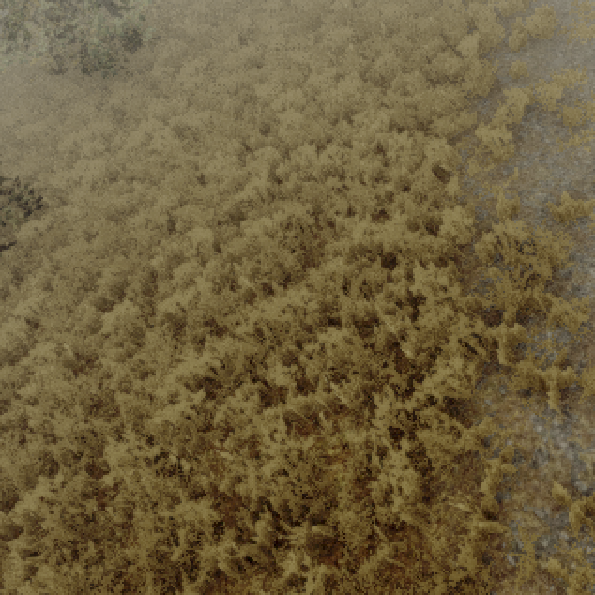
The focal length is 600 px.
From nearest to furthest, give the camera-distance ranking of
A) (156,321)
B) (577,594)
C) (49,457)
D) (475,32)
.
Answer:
(577,594) < (49,457) < (156,321) < (475,32)

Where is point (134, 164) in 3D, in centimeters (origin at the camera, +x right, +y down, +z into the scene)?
(-307, -265, 1191)

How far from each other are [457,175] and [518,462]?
4398mm

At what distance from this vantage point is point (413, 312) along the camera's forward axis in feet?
24.9

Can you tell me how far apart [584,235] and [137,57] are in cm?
1306

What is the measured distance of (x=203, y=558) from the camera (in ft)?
21.2

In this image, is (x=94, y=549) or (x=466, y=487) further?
(x=94, y=549)

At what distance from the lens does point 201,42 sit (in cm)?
1485

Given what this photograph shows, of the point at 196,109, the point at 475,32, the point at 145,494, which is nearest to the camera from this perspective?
the point at 145,494

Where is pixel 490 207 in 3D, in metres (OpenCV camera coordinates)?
(2.67, -1.25, 7.92)

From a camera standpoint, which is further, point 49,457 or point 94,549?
point 49,457

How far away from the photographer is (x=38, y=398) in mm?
8523

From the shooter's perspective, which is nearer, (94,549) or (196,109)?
(94,549)

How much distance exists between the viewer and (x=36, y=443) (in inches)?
322

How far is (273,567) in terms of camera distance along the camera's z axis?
6.48m

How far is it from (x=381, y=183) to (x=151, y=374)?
4.15m

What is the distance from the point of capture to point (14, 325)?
10.00m

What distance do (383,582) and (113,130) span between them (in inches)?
426

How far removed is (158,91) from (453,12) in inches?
290

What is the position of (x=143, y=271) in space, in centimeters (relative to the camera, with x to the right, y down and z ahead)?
(-240, -53, 1031)

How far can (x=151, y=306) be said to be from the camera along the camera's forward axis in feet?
31.9

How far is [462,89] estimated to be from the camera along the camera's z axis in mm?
9342

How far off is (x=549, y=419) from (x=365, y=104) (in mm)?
6745
